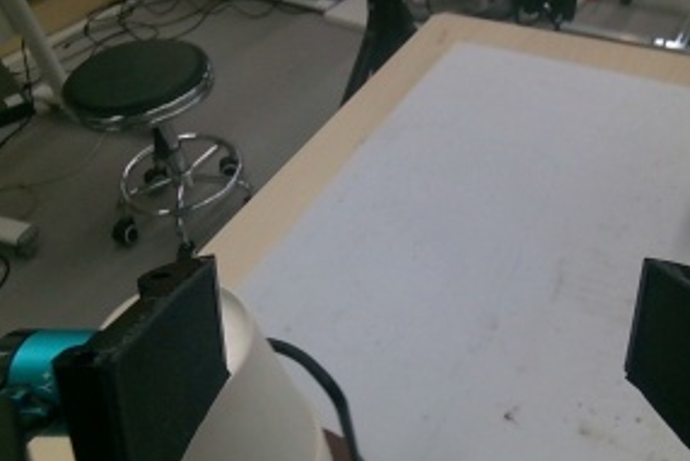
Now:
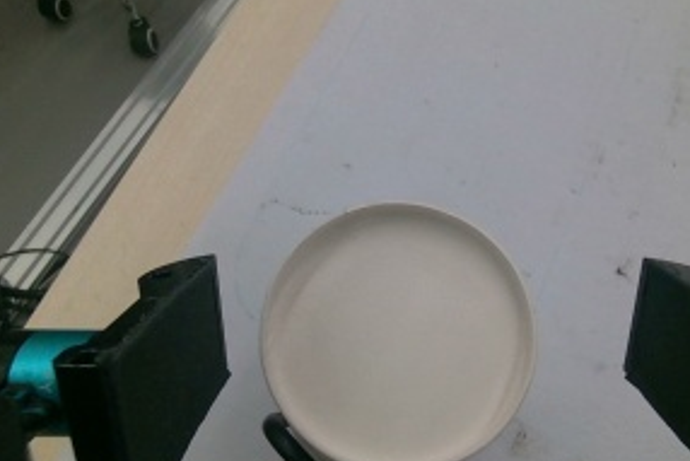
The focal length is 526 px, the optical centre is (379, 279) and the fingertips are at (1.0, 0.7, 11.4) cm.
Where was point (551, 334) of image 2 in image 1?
out of view
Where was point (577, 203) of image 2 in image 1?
[473, 360]
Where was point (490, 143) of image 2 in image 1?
[404, 313]
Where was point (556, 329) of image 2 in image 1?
out of view
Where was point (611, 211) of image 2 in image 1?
[502, 366]
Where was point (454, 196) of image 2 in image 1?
[370, 352]
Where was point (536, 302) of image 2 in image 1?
[432, 441]
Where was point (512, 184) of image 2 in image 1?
[419, 344]
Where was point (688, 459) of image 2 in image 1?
out of view
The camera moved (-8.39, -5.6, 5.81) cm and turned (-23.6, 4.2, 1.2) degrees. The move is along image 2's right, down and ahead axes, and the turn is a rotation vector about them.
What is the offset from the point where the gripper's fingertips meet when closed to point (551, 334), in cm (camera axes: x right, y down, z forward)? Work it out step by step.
In image 1: out of view, so can't triangulate
Estimated depth ≈ 30.5 cm
Right of the camera = (x - centre x) · depth / focal length = (551 - 379) · 30.5 / 526 = 10.0 cm
Down from the camera = (y - centre y) · depth / focal length = (334 - 279) · 30.5 / 526 = 3.2 cm
From the fingertips = (right, down, depth) - fingertips = (10.0, 3.2, 30.5) - (1.0, 0.7, 11.4) = (9.0, 2.5, 19.1) cm
Between the fingers? no
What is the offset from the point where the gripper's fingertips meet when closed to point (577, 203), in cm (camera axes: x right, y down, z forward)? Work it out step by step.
In image 1: (473, 360)
Lens distortion: small
With the camera's turn undone = (473, 360) rotated by (23.6, -4.2, -1.2) degrees = (434, 138)
Shift in x = 434 - 577 = -143 px
Pixels from centre = 434 - 379 = 55 px
Depth = (focal length · move right - pixels from centre · move ahead) / shift = (526 · (-8.39) - 55 · 5.81) / (-143) = (-4413.14 - 319.55) / (-143) = -4732.69 / (-143) = 33.1 cm
Right of the camera = (x - centre x) · depth / focal length = (577 - 379) · 33.1 / 526 = 12.5 cm
Down from the camera = (y - centre y) · depth / focal length = (203 - 279) · 33.1 / 526 = -4.8 cm
From the fingertips = (right, down, depth) - fingertips = (12.5, -4.8, 33.1) - (1.0, 0.7, 11.4) = (11.5, -5.5, 21.7) cm
Between the fingers? no
